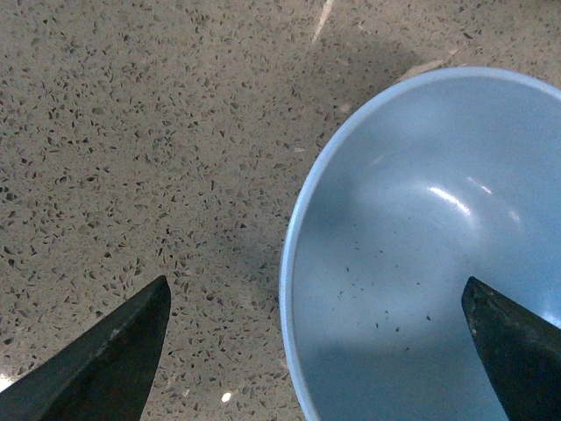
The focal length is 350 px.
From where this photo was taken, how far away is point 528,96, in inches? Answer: 4.2 inches
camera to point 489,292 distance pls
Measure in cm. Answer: 9.1 centimetres
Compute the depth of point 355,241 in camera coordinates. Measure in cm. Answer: 14.4 centimetres
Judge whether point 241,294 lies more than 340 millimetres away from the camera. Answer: no
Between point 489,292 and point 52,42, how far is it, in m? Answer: 0.171 metres
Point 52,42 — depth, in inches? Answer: 5.2 inches
